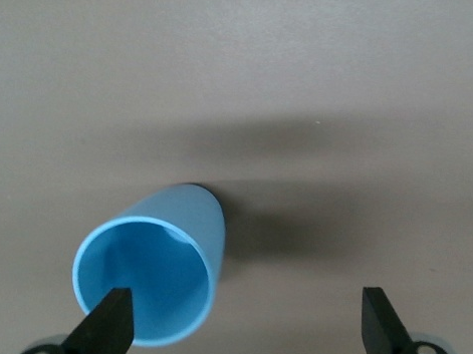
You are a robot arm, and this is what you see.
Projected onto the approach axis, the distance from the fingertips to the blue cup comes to 5.3 inches.
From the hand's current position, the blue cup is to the left.
